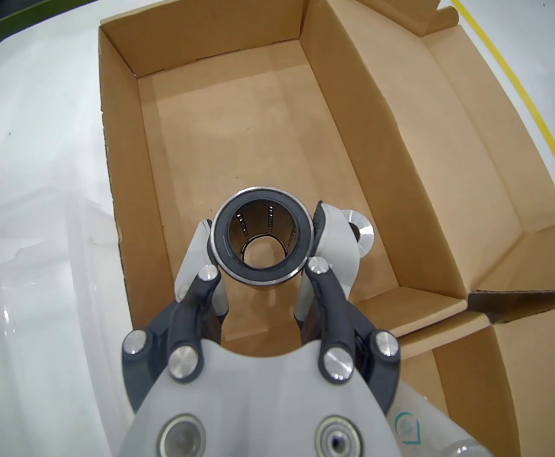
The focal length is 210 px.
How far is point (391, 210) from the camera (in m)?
0.176
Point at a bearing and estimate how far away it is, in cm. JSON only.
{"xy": [222, 244], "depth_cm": 10.4}
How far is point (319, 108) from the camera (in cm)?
22.6
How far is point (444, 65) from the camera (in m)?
0.258
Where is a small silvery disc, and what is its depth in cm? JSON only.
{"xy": [361, 231], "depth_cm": 14.8}
